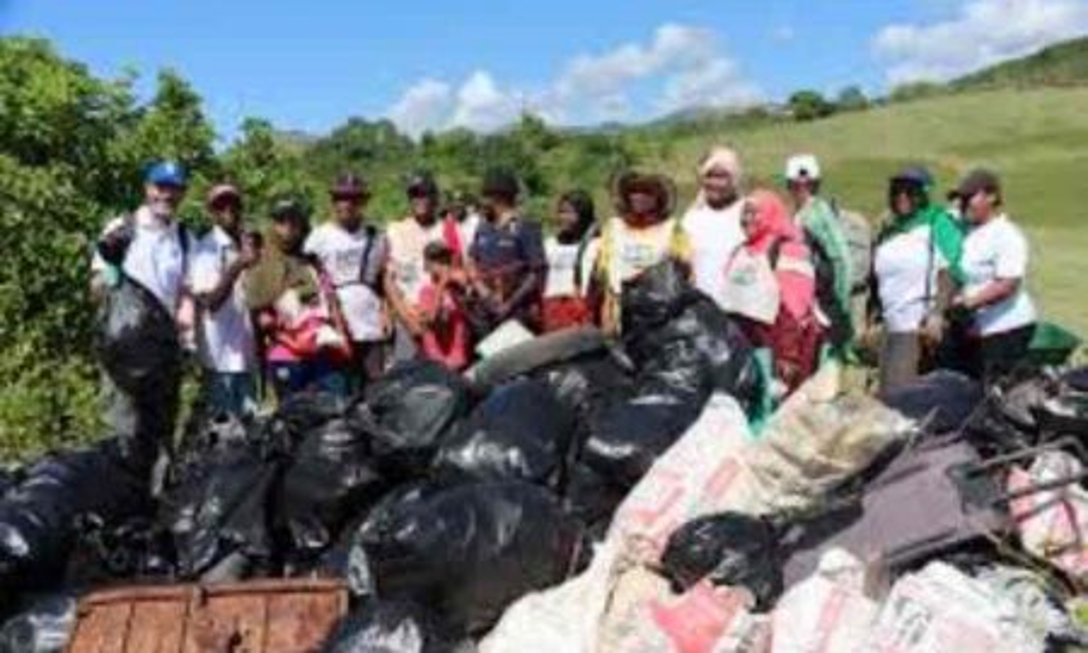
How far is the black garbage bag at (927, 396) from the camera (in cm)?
604.1
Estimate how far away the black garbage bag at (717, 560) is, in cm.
508.2
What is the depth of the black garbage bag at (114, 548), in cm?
605.1
